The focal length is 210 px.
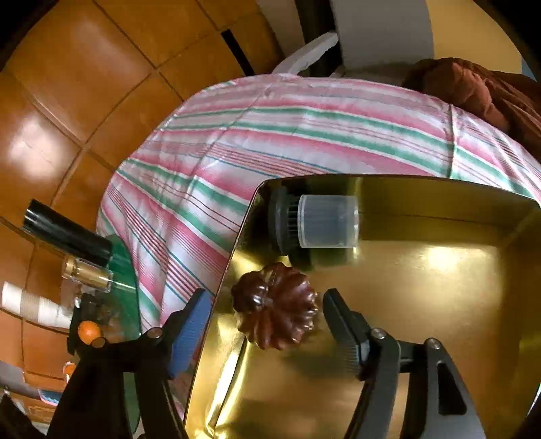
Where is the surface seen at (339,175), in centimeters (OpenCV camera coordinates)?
(5.6, -4.5, 14.5)

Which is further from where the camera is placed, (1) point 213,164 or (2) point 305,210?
(1) point 213,164

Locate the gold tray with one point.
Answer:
[440,304]

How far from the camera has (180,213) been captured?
0.869 ft

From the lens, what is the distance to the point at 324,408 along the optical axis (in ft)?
0.389

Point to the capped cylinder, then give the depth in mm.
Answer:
(318, 224), 146 mm

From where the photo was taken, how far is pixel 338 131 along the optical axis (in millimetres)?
229

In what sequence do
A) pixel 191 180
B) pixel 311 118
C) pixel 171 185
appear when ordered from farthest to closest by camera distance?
pixel 171 185, pixel 191 180, pixel 311 118

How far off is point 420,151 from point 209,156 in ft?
0.994

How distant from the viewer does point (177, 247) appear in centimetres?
24.0

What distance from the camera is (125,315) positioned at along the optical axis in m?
0.253

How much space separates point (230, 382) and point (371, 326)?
0.436 ft

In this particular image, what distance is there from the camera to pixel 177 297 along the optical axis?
218 millimetres

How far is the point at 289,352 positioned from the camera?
153 millimetres

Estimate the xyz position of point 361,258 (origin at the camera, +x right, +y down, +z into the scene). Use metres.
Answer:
(0.081, 0.019, 0.161)

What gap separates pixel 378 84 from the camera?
240mm

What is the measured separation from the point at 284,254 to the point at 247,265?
0.105 feet

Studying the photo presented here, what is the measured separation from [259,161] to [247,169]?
20 millimetres

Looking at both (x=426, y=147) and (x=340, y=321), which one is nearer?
(x=340, y=321)
